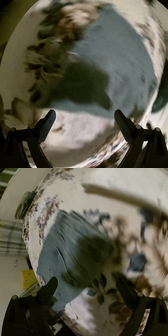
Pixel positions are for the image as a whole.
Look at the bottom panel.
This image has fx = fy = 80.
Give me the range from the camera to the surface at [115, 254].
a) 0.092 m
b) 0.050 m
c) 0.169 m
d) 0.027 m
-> c) 0.169 m
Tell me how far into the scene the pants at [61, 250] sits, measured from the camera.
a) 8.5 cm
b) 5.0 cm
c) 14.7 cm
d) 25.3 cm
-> d) 25.3 cm
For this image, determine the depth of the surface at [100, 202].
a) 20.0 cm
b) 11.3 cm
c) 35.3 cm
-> a) 20.0 cm
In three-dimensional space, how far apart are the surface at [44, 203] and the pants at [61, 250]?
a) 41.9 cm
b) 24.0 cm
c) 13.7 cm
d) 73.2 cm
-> a) 41.9 cm
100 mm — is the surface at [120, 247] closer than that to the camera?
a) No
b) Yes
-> a) No
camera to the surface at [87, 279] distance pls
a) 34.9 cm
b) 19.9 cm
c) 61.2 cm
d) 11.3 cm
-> b) 19.9 cm
